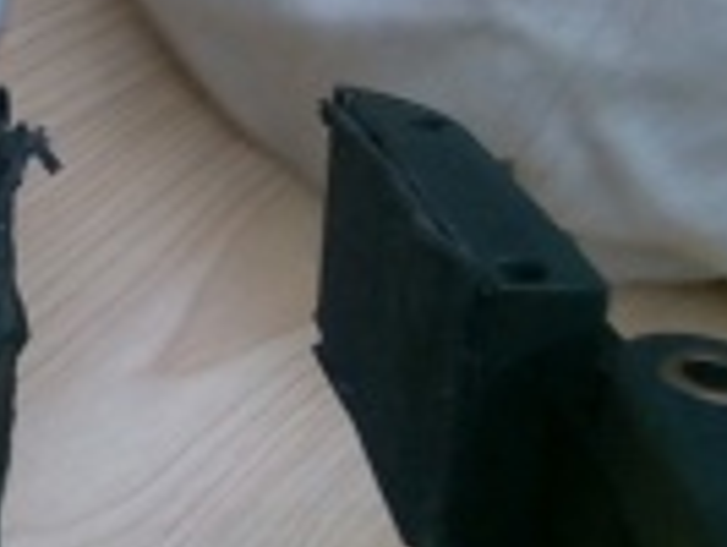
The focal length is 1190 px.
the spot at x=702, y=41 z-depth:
19.2 centimetres
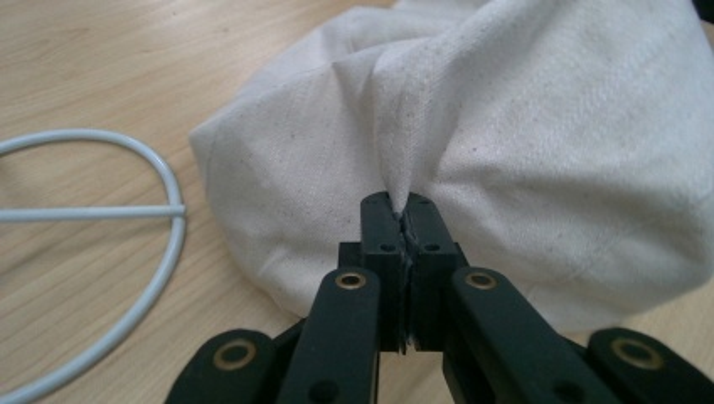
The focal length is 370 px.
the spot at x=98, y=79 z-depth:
22.4 centimetres
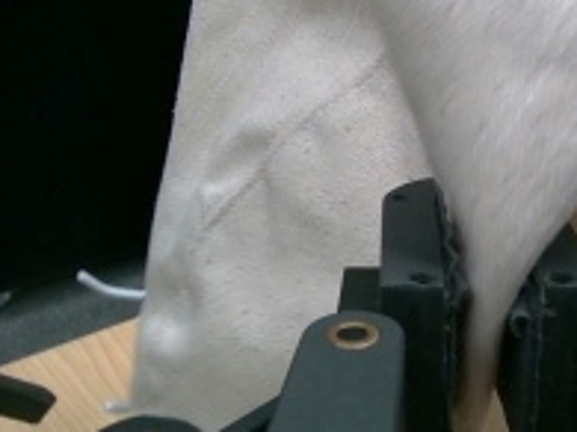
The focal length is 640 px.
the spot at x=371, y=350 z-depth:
6.8 centimetres
